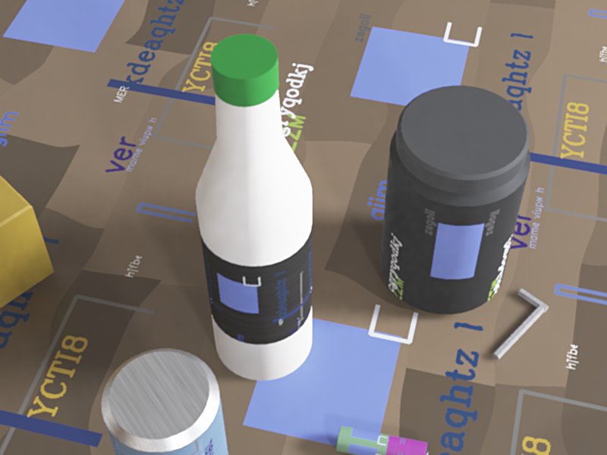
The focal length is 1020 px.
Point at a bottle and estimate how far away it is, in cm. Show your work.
Pixel: (255, 219)
Edges: (196, 207), (311, 207)
Span in pixels = 311 − 196 = 115 px
Actual span ≈ 5.8 cm
Depth = focal length × actual span ÷ span in pixels = 1020 × 5.8 ÷ 115 = 51.4 cm
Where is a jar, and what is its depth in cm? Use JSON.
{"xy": [453, 197], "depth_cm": 55.4}
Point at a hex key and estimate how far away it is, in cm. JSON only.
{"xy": [523, 325], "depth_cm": 63.1}
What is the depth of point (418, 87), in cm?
77.3
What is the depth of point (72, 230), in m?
0.688
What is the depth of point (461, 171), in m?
0.544
